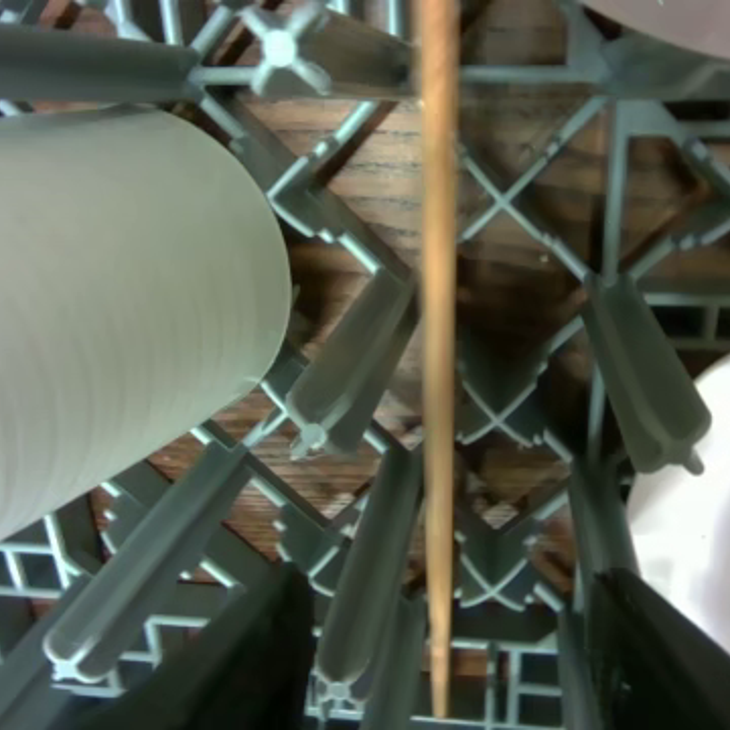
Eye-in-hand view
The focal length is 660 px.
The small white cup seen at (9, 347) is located 2.7 in from the end effector's fingertips.
